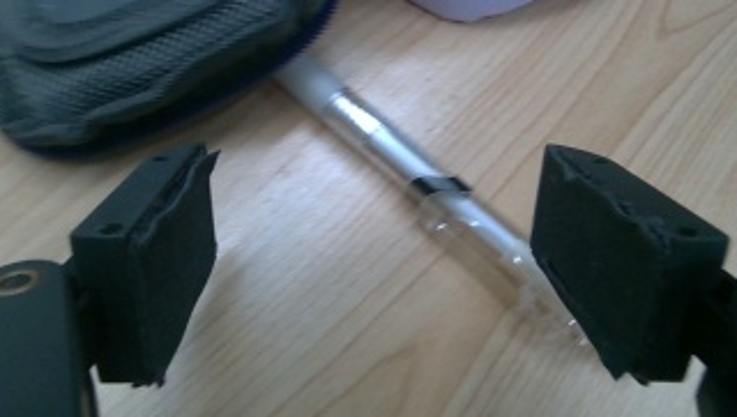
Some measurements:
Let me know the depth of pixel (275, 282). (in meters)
0.121
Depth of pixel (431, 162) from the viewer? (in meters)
0.131
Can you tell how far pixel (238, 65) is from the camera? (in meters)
0.120
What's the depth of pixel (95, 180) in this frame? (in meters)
0.124
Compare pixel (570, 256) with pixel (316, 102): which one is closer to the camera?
pixel (570, 256)
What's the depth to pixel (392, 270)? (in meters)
0.126
